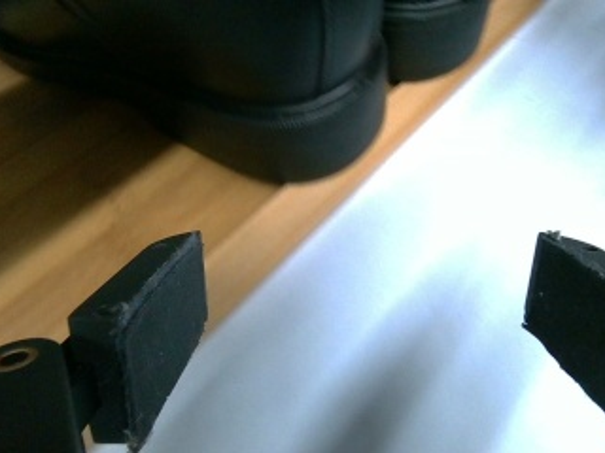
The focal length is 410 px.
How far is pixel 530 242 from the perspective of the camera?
15.8cm

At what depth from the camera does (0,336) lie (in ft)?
0.494

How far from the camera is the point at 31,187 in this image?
7.19 inches

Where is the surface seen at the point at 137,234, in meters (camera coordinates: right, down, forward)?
(-0.066, 0.003, 0.168)

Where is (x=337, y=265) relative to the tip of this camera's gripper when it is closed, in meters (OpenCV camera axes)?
(-0.004, 0.007, 0.046)

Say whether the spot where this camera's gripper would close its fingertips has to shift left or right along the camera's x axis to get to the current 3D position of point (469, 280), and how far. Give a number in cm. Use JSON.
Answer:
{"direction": "right", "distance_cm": 4.6}

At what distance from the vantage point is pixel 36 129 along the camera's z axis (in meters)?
0.199

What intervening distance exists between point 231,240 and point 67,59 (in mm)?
117

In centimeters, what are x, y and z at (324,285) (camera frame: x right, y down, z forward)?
(0.8, 2.2, 15.5)

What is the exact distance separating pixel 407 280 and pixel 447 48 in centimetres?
11.3

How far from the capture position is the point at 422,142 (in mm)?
185

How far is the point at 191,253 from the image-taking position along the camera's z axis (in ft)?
0.297

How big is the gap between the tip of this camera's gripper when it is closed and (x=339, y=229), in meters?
0.054

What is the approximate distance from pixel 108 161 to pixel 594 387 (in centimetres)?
19.0

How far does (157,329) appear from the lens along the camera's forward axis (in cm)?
7.6

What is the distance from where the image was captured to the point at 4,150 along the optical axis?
194 millimetres

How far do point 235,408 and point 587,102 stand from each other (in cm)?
21.0

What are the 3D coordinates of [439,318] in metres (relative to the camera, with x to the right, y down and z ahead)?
(0.050, 0.033, 0.146)

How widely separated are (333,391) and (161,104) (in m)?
0.131

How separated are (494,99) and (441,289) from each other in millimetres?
106

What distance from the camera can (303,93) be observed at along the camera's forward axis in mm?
143

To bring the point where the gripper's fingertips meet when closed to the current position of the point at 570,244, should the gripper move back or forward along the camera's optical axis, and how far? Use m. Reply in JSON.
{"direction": "back", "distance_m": 0.038}
